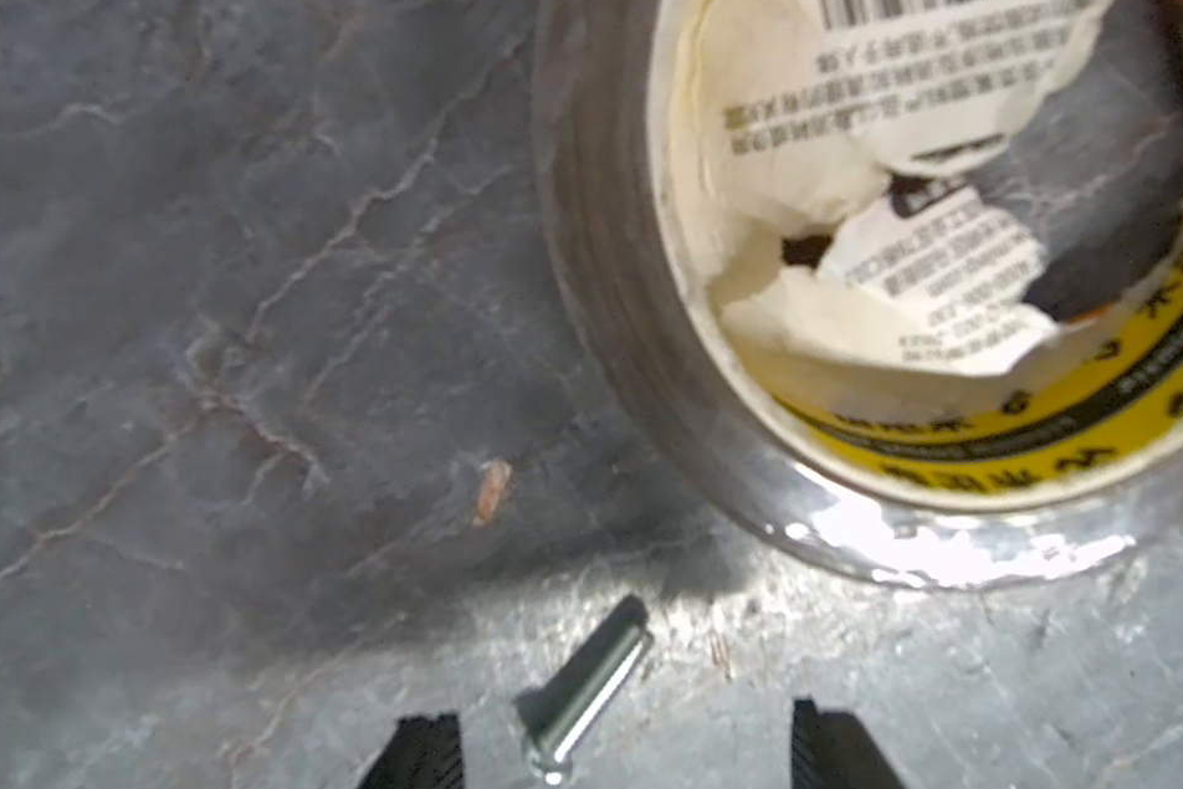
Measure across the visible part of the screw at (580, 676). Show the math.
Actual span ~ 2.6 cm
Opposite edges: (529, 759), (631, 595)
Span in the image = sqrt((631 - 529)**2 + (759 - 595)**2) = 193 px
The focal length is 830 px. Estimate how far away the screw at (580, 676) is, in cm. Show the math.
Depth = focal length * actual span / span in the image = 830 * 2.6 / 193 = 11.2 cm
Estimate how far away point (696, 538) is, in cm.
11.0
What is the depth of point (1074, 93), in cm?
10.2
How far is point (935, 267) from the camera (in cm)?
9.5
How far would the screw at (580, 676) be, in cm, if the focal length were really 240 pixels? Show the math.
Depth = focal length * actual span / span in the image = 240 * 2.6 / 193 = 3.2 cm
